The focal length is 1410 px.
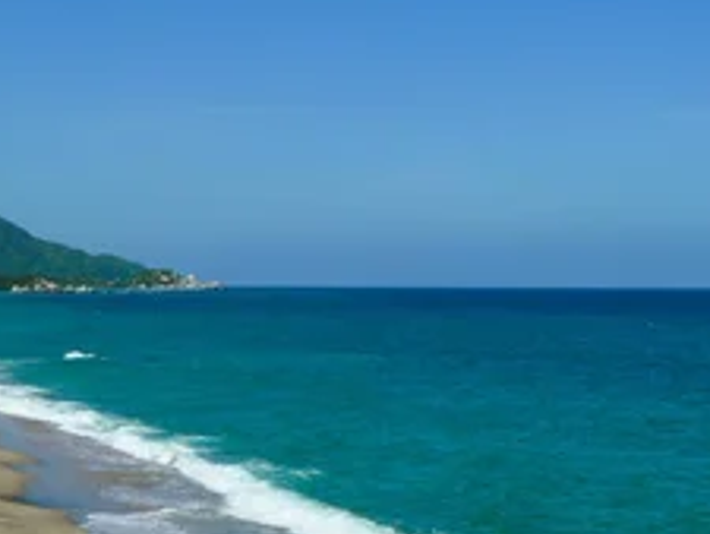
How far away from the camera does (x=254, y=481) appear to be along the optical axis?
110ft

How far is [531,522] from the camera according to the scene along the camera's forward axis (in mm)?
27826

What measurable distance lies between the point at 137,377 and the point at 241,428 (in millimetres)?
23241

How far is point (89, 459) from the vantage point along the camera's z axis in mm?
37542

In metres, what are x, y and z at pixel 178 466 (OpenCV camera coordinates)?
(-4.59, 5.19, 36.64)

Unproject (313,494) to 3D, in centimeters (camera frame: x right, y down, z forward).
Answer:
(-93, 516, 3178)

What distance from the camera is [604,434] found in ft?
140

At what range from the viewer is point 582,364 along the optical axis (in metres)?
78.3

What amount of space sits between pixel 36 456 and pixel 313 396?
65.4 feet

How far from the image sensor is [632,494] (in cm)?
3095

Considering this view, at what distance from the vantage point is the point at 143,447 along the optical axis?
40.2 m

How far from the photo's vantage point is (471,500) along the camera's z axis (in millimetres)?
30599

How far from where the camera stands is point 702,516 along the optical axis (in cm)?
2810

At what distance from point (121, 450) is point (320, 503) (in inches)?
438

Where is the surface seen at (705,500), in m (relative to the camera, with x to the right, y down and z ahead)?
(7.58, 5.05, 30.01)
